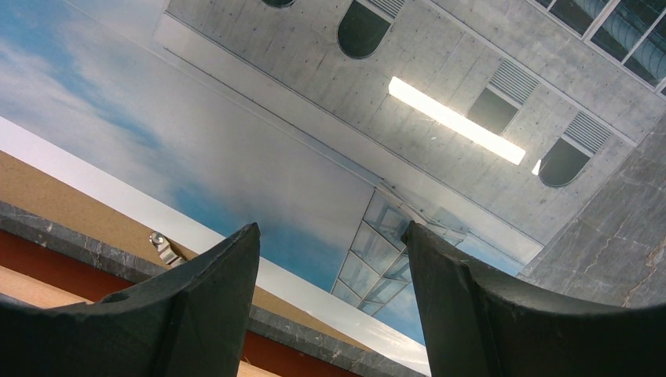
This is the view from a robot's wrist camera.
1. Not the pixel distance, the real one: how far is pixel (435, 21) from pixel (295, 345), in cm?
About 16.2 centimetres apart.
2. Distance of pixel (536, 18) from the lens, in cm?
12.5 centimetres.
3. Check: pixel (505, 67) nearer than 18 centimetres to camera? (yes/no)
Yes
